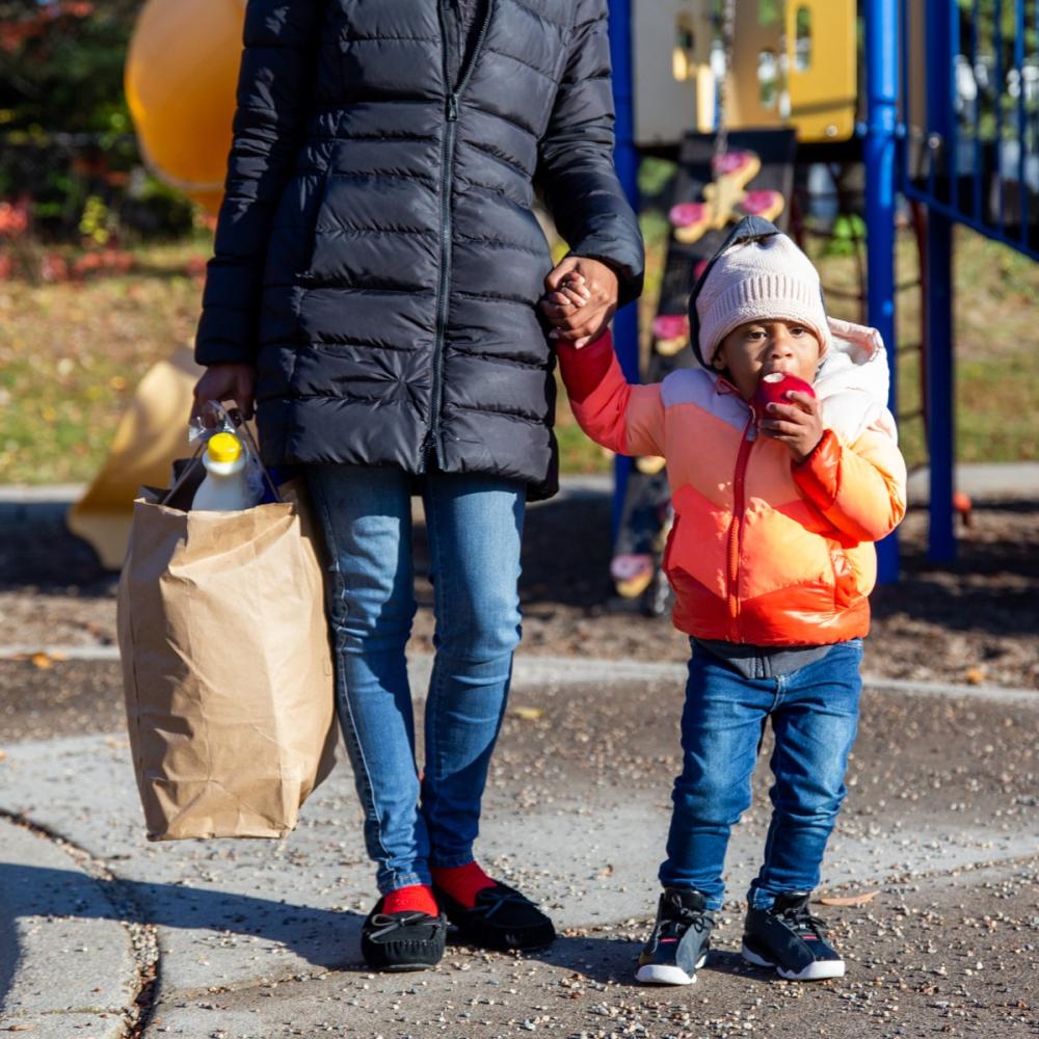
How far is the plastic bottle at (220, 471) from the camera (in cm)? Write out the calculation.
Edge pixels: (223, 431), (223, 512)
Physical span ~ 14.1 cm
Span in pixels = 512 - 431 = 81 px
Focal length ~ 3180 px
Distance from the camera = focal length * physical span / span in pixels = 3180 * 14.1 / 81 = 553.6 cm
